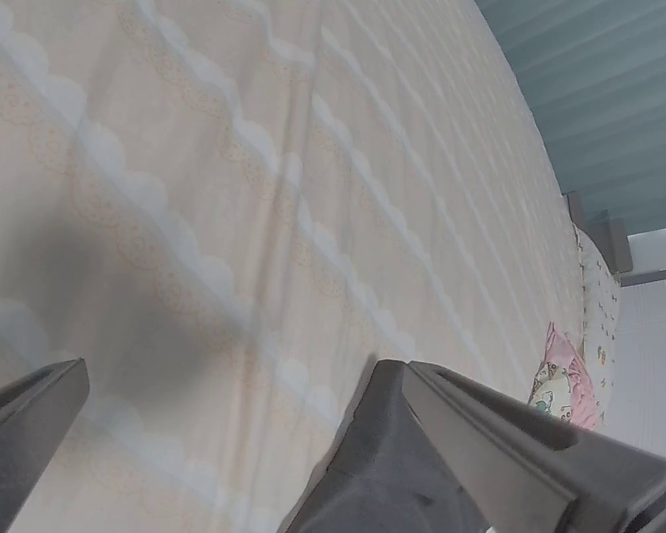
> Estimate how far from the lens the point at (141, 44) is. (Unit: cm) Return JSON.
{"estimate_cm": 12.8}
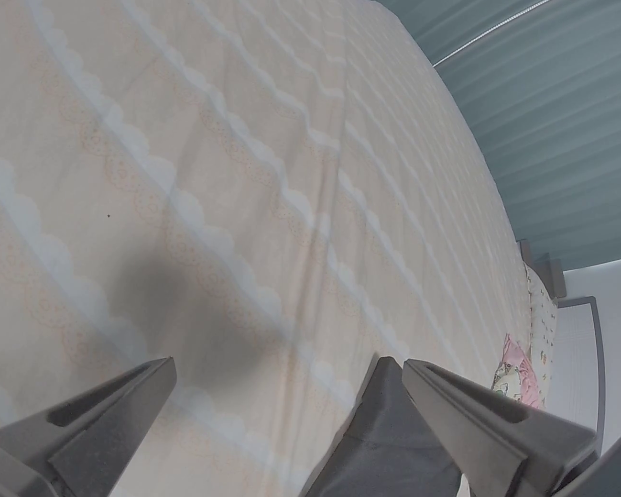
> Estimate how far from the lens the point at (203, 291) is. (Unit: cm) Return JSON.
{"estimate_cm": 13.2}
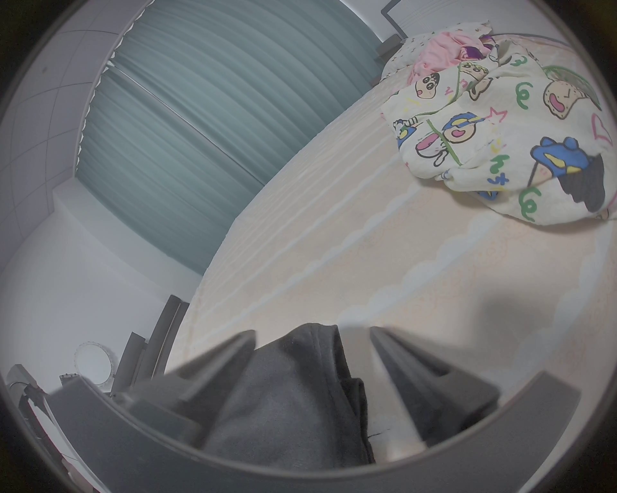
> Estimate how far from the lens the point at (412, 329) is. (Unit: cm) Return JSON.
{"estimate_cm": 8.0}
